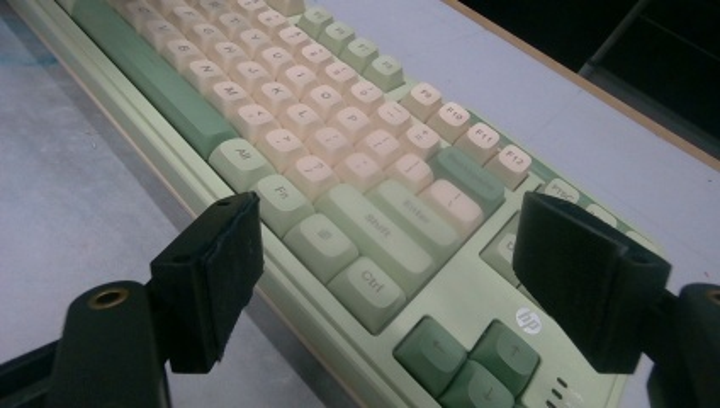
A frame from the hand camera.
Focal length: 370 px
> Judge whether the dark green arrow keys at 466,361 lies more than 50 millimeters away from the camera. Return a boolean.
True
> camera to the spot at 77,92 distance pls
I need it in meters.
Approximately 0.179 meters.
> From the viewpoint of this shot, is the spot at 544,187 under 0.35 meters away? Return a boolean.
True
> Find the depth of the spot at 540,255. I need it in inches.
Approximately 3.5 inches.
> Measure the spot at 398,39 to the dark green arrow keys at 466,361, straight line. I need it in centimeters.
Approximately 28.3 centimeters.
